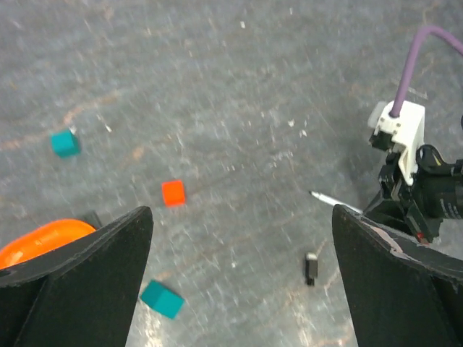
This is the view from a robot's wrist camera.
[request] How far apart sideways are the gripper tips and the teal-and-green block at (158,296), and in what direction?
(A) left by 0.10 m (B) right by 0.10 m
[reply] (A)
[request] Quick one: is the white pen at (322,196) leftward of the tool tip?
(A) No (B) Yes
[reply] (A)
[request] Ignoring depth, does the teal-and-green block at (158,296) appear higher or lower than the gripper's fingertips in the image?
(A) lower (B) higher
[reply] (A)
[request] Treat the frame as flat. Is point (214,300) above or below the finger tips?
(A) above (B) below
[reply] (B)
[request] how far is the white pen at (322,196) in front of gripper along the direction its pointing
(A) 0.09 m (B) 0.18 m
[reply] (B)
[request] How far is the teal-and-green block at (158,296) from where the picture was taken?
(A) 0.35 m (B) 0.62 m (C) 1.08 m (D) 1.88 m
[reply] (A)
